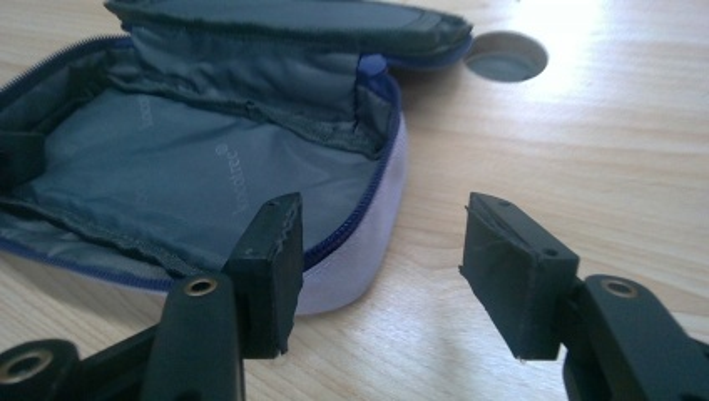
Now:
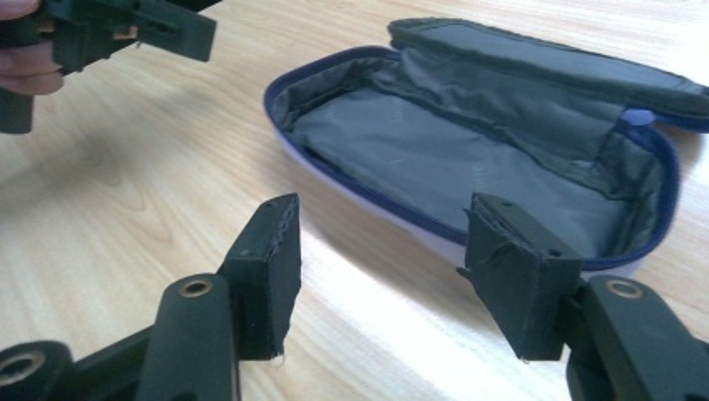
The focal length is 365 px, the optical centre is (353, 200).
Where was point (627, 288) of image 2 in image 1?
on the gripper
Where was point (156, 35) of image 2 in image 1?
moved
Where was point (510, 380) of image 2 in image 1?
out of view
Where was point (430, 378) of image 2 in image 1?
out of view
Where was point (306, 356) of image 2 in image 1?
out of view
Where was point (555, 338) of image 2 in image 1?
on the gripper
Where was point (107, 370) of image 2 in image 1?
on the gripper
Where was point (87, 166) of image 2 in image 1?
out of view
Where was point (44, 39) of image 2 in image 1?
out of view
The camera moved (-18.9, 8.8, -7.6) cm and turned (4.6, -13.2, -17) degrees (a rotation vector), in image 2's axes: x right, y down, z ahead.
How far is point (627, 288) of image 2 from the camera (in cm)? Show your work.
Match in image 1: it moves with the camera, so can't triangulate
Depth ≈ 6.5 cm
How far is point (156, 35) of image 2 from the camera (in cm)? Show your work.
Match in image 1: it moved, so can't triangulate
Depth ≈ 20.4 cm
